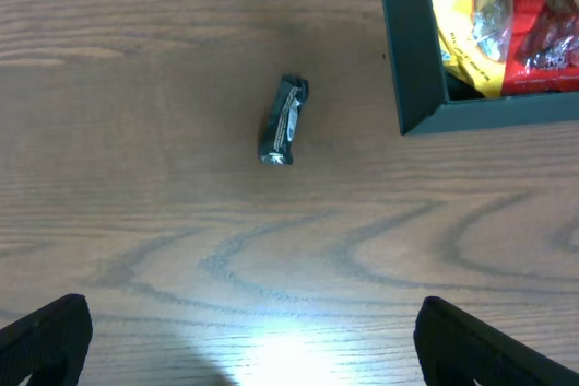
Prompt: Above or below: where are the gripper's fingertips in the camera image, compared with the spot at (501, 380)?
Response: above

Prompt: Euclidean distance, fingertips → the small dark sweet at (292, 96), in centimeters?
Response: 25.1

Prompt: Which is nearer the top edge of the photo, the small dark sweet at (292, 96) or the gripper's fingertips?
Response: the small dark sweet at (292, 96)

